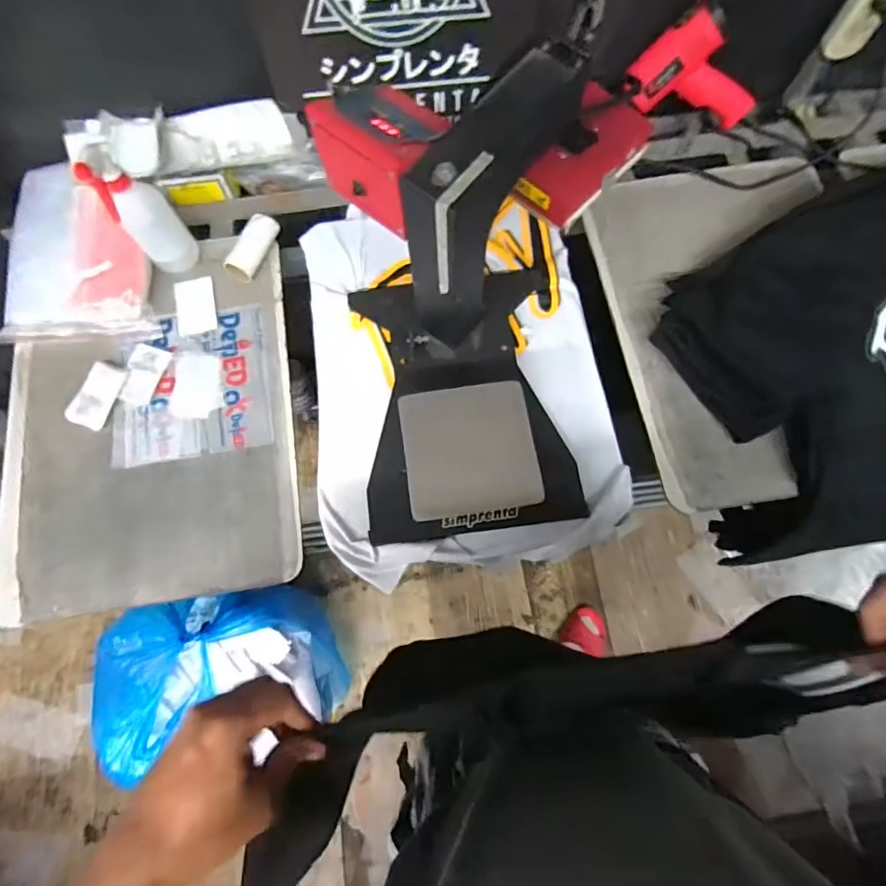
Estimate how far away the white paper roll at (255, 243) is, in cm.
75.3
